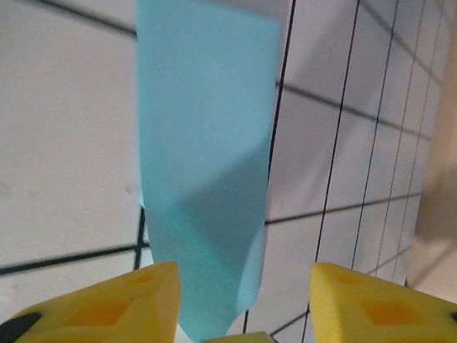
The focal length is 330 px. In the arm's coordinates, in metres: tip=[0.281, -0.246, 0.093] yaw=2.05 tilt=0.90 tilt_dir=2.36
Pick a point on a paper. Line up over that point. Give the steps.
Paper: at (208, 56)
Where the gripper would land: (97, 207)
Gap right in the image ≈ 0.068 m
Gap up in the image ≈ 0.067 m
Image right, in the arm's axes = (cos(yaw), sin(yaw)) = (cos(2.05), sin(2.05)) = (-0.461, 0.887)
Image up, in the arm's axes = (-sin(yaw), cos(yaw)) = (-0.887, -0.461)
Move = gap right * image right + gap up * image up = 0.068 * (-0.461, 0.887) + 0.067 * (-0.887, -0.461) = (-0.091, 0.029) m
Goal = tip + move = (0.281, -0.246) + (-0.091, 0.029) = (0.190, -0.217) m
Distance to move = sqrt((-0.091)^2 + 0.029^2) = 0.096 m
Lined up already (within 0.02 m)? 0.096 >= 0.02, so no
